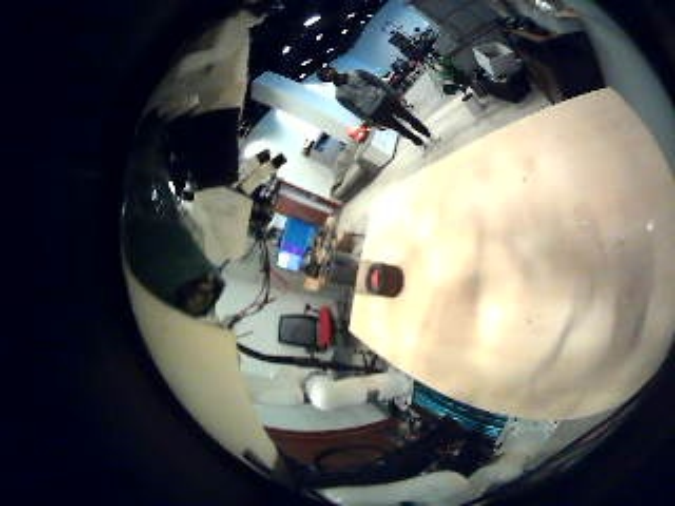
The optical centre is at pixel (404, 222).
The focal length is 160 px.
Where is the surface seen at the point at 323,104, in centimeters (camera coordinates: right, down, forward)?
(-201.7, -292.5, 303.5)

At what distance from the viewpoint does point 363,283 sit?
0.436 meters

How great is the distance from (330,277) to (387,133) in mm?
3103

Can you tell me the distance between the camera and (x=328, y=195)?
13.684 ft

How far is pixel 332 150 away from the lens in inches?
153.59

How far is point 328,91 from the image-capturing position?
120.87 inches

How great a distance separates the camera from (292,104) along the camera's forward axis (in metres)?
2.735

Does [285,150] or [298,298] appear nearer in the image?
[298,298]

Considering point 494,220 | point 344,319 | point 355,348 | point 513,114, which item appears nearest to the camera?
point 494,220

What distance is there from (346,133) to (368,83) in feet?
7.518

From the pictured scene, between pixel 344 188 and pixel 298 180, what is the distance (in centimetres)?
167.9

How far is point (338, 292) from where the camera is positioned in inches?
103.94

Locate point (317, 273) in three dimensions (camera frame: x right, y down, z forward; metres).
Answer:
(-0.818, 0.468, 1.316)

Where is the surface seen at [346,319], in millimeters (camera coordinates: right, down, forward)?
(-888, 1469, 2085)

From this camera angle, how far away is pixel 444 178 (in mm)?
548

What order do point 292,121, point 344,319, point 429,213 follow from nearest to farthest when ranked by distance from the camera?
point 429,213 < point 344,319 < point 292,121

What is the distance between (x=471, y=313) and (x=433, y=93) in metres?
3.699

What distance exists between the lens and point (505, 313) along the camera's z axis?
0.263 meters

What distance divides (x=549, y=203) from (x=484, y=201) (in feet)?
0.546

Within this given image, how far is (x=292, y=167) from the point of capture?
12.080ft

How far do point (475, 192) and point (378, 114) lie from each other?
1.770 meters

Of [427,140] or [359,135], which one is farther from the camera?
[359,135]

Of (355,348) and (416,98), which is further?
(416,98)
